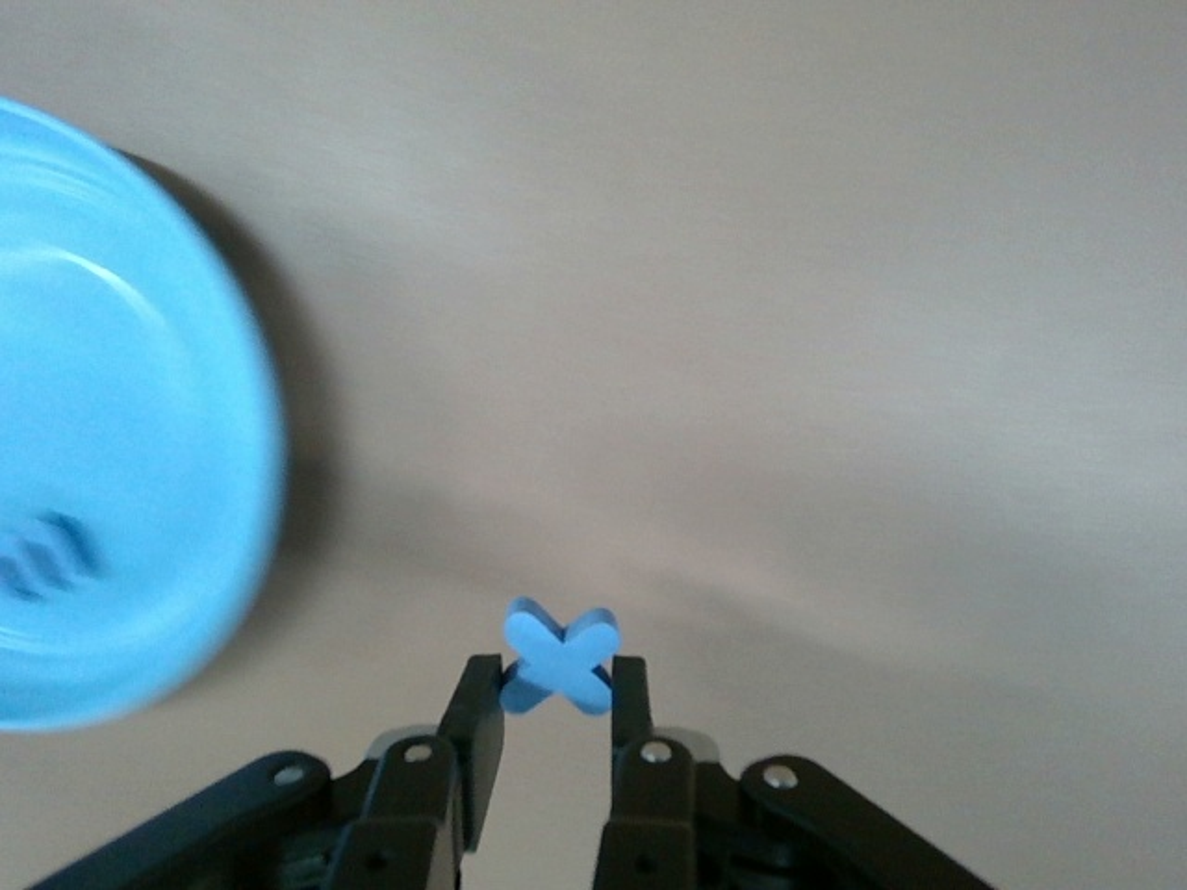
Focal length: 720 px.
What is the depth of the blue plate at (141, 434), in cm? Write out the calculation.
True span: about 16.2 cm
Opposite edges: (141, 173), (141, 705)
Apparent span = 705 - 173 = 532 px
Distance = focal length * true span / apparent span = 720 * 16.2 / 532 = 21.9 cm
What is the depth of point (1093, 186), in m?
0.214
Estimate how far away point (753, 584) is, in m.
0.241
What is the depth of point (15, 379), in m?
0.238
